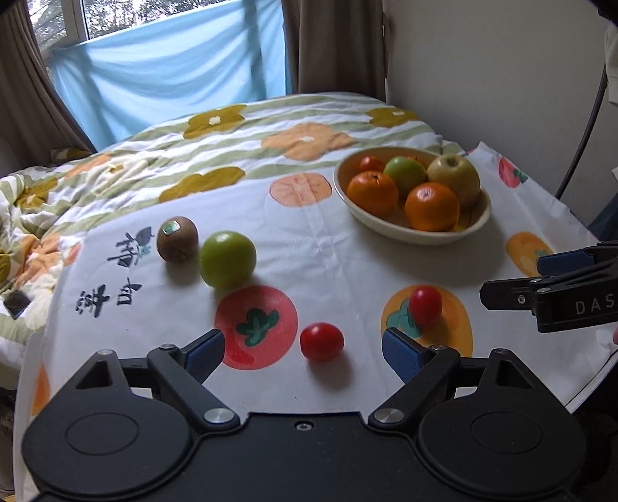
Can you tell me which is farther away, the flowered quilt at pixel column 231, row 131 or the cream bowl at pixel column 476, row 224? flowered quilt
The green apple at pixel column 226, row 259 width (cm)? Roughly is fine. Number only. 5
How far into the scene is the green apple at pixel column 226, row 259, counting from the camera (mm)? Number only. 245
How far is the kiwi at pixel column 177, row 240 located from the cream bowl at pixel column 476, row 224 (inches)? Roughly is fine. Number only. 12
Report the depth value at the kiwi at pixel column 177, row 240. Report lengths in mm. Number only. 279
